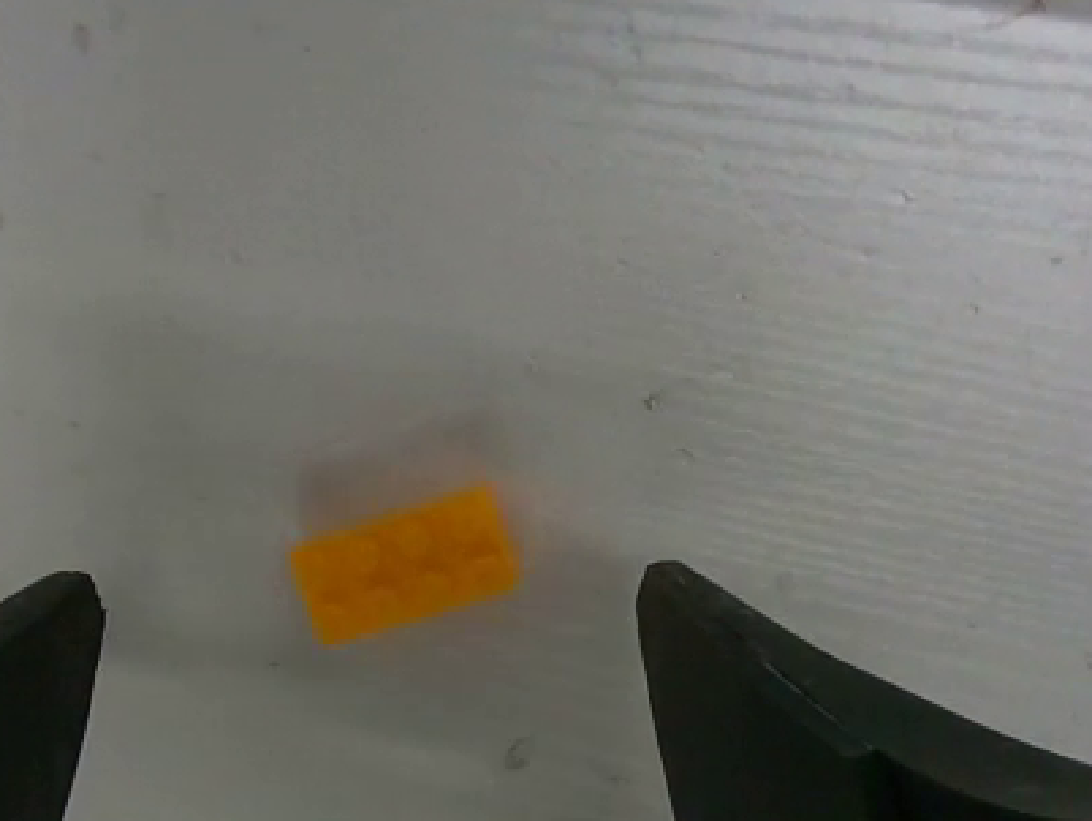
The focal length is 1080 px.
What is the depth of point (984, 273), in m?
0.149
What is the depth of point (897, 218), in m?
0.150
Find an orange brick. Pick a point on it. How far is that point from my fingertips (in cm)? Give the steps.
Where the fingertips would meet: at (367, 590), depth ≈ 14.9 cm
Orange brick: at (419, 564), depth ≈ 16.2 cm
Forward = object depth − fingertip depth = 16.2 − 14.9 = 1.3 cm
Right of the fingertips ≈ 0.7 cm
Down from the fingertips ≈ -0.2 cm
Distance = √(forward² + right² + down²) = √(1.3² + 0.7² + (-0.2)²) = 1.5 cm
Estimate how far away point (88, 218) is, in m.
0.171
